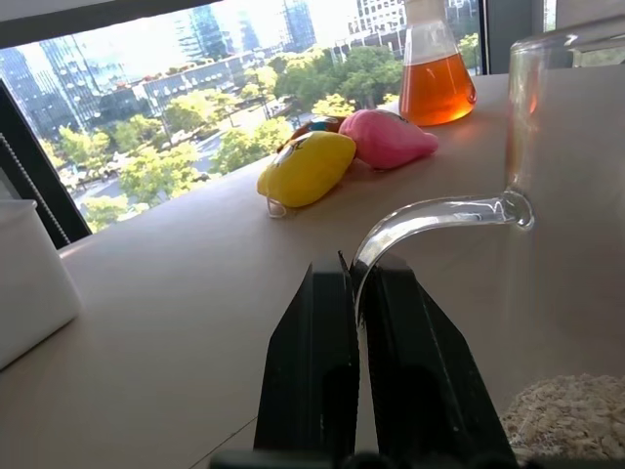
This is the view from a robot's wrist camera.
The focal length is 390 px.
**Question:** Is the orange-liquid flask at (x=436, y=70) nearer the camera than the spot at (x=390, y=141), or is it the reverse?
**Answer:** spot at (x=390, y=141)

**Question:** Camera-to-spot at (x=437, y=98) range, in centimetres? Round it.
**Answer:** 47

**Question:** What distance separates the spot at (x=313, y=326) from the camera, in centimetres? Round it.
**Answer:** 7

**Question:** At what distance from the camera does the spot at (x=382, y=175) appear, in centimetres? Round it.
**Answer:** 43

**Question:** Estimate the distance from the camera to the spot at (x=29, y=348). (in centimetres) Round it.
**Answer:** 28

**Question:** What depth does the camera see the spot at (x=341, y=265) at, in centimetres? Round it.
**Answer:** 8

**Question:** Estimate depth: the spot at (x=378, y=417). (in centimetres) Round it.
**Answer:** 7

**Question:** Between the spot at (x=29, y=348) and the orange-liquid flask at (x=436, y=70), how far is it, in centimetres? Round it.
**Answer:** 49

